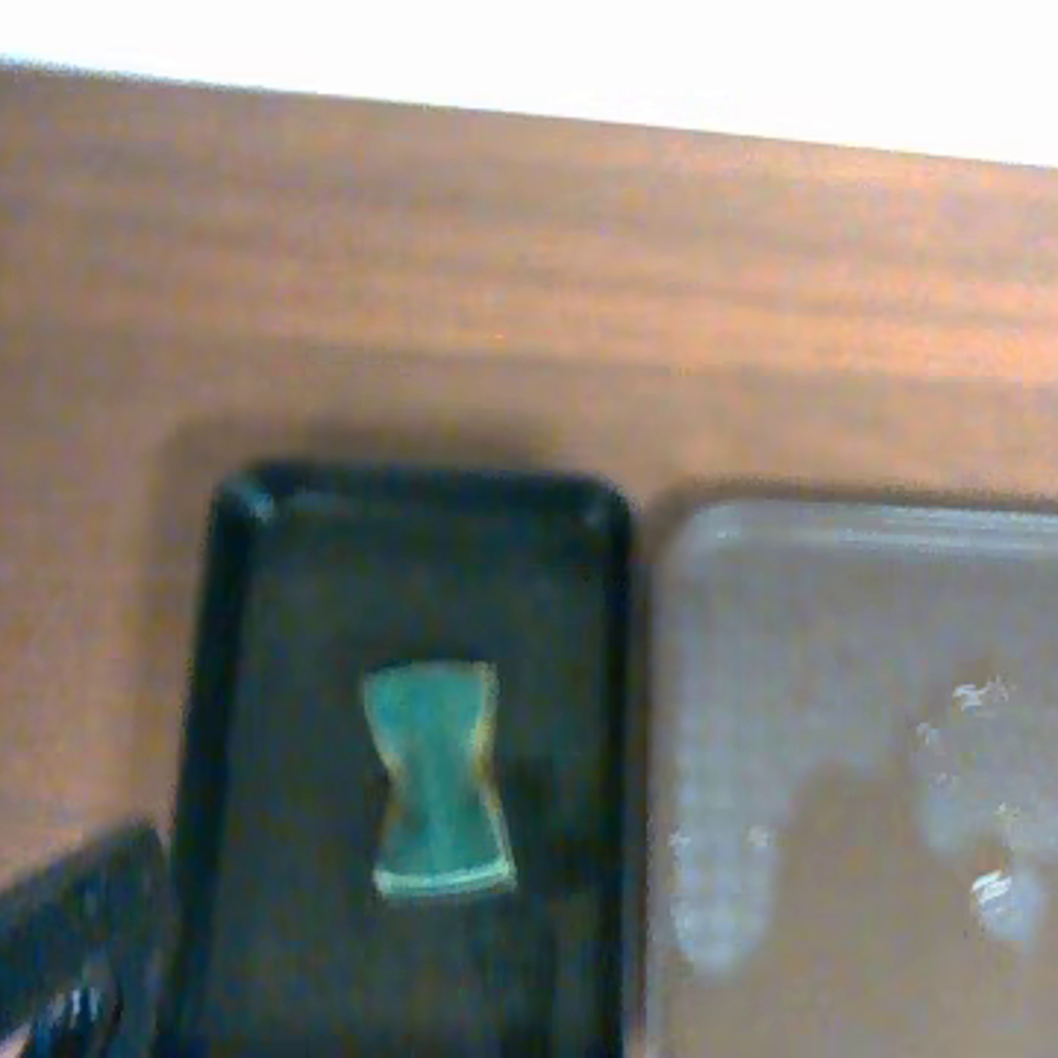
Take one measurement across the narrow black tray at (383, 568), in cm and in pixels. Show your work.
Actual size ≈ 19.0 cm
Opposite edges: (184, 758), (622, 764)
Size in pixels = √((622 − 184)² + (764 − 758)²) = 438 px
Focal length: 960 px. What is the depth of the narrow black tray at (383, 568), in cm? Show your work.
Depth = focal length × actual size ÷ size in pixels = 960 × 19.0 ÷ 438 = 41.6 cm
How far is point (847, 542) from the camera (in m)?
0.488
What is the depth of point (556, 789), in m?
0.440
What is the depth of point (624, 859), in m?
0.434
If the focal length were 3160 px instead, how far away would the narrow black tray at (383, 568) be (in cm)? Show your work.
Depth = focal length × actual size ÷ size in pixels = 3160 × 19.0 ÷ 438 = 137.1 cm
